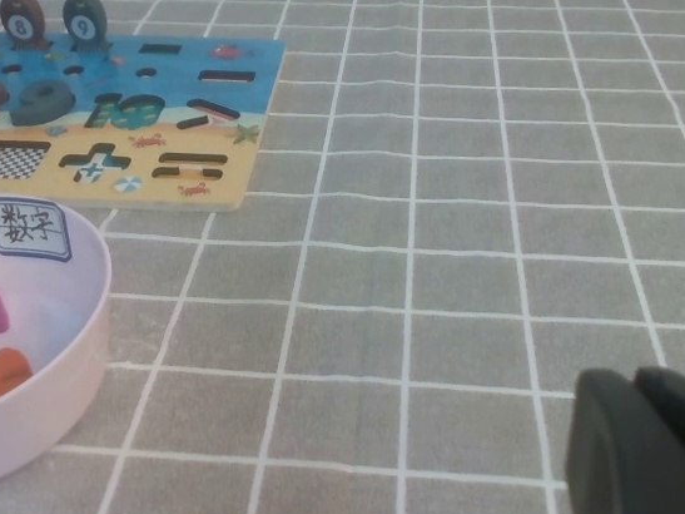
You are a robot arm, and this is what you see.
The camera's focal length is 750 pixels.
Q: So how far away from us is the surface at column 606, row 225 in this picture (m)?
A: roughly 0.360 meters
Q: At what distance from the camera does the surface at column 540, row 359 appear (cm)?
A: roughly 29.7 centimeters
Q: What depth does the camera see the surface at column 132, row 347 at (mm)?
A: roughly 313 millimeters
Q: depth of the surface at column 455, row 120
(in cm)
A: roughly 44.4 centimeters
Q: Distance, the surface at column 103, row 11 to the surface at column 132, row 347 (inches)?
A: roughly 11.2 inches
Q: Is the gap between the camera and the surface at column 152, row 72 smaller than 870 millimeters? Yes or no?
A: yes
